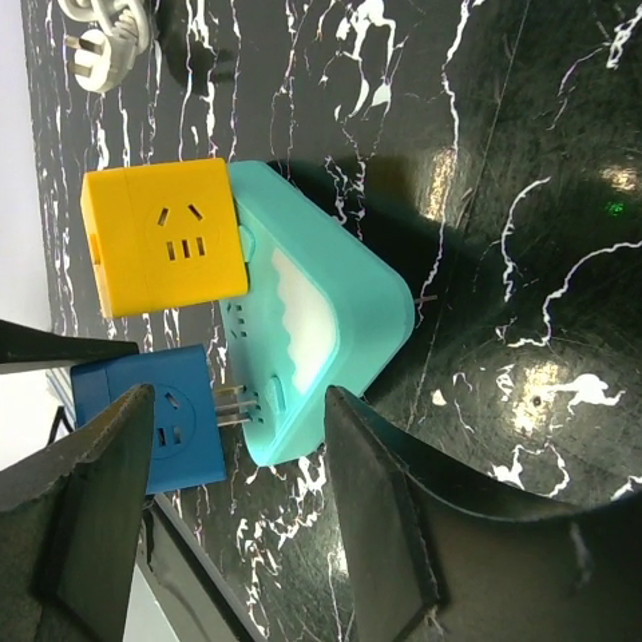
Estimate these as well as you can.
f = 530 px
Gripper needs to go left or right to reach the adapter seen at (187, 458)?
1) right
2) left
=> 2
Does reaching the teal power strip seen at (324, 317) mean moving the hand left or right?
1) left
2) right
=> 2
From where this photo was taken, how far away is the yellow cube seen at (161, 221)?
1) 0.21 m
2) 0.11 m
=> 1
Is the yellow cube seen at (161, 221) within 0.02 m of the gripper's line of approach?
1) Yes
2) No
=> 2
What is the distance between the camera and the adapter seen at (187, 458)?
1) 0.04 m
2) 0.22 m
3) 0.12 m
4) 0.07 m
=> 2
